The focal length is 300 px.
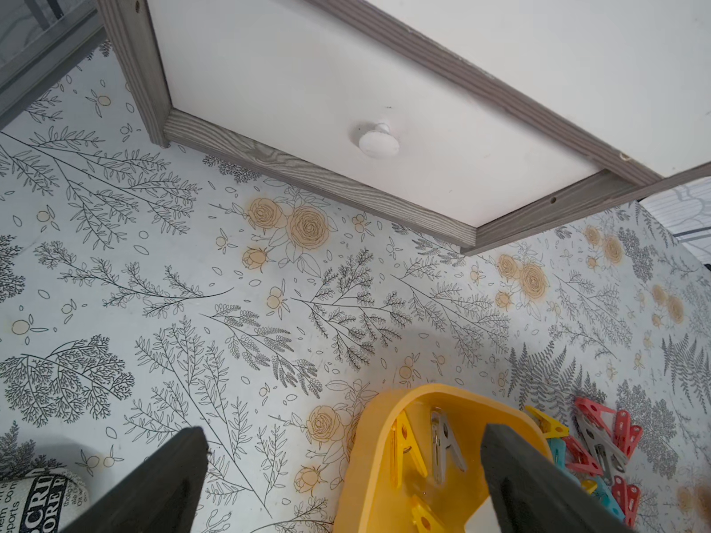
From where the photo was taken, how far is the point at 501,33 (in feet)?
0.401

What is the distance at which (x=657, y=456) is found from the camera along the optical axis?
39.2cm

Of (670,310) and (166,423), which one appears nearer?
(166,423)

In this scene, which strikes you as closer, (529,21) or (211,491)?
(529,21)

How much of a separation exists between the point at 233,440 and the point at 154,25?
0.834 feet

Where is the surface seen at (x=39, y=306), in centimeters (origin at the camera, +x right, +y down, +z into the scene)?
(-21.1, 2.5, 18.8)

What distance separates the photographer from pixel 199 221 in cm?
23.7

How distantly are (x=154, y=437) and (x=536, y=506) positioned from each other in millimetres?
231

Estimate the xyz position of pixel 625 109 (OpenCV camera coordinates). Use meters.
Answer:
(0.123, -0.067, 0.145)

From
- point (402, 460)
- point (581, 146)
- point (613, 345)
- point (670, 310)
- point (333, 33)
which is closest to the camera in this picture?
point (333, 33)

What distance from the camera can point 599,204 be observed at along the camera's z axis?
21.3 cm

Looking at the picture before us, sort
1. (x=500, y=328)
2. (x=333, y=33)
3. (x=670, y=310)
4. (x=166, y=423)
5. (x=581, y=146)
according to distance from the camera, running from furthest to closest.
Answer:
(x=670, y=310), (x=500, y=328), (x=166, y=423), (x=581, y=146), (x=333, y=33)

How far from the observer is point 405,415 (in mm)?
266

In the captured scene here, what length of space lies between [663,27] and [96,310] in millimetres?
322

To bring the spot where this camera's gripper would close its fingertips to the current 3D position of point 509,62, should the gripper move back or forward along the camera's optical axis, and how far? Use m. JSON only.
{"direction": "forward", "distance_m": 0.038}

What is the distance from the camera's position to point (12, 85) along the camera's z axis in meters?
0.210

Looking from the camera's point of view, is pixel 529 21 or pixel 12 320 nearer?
pixel 529 21

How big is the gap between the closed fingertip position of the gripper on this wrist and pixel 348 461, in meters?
0.184

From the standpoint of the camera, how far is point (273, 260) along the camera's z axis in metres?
0.256

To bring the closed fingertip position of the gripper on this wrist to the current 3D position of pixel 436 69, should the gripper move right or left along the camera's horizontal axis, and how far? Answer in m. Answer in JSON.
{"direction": "right", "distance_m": 0.041}

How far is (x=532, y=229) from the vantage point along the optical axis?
0.861ft

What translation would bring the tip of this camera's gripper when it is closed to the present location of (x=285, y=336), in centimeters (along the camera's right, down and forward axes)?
(-5.4, 0.4, 15.3)

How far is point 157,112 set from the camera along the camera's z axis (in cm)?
20.3

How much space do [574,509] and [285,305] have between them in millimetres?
218

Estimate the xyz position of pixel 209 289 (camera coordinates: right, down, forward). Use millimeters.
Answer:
(-116, 17, 232)

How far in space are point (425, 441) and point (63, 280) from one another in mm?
308

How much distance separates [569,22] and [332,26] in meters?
0.097
